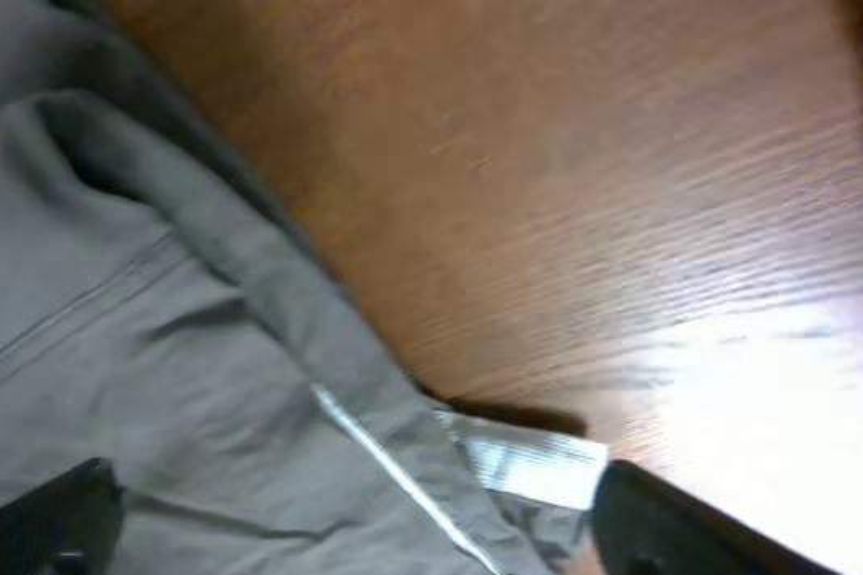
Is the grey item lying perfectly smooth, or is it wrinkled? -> Wrinkled, with some folds
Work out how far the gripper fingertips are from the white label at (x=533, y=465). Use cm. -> 13.0
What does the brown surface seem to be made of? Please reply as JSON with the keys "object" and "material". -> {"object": "brown surface", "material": "wood or wood-look laminate"}
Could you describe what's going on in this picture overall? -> A grey piece of fabric, possibly a garment, with seams and a pale strip along it lies across a brown wood-grain surface. A whitish tag sticks out from its edge, and bright light glares off the surface at the lower right. The dark tips of a gripper show at the bottom left and bottom right.
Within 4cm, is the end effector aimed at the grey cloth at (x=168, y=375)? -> no
